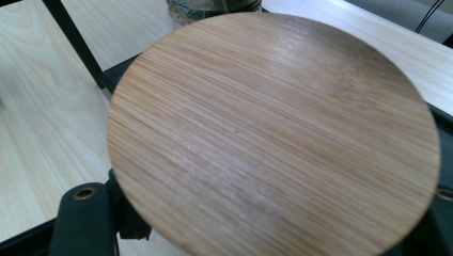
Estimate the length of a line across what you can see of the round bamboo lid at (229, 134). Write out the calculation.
Actual size ≈ 9.2 cm
Opposite edges: (107, 134), (437, 134)
Size in pixels = 437 - 107 = 330 px
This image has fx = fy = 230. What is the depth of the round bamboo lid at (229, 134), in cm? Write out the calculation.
Distance = focal length * actual size / size in pixels = 230 * 9.2 / 330 = 6.4 cm
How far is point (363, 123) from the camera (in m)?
0.065
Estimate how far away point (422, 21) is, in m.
1.173
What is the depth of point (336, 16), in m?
0.302
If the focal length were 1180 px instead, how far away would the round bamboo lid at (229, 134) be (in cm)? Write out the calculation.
Distance = focal length * actual size / size in pixels = 1180 * 9.2 / 330 = 32.9 cm
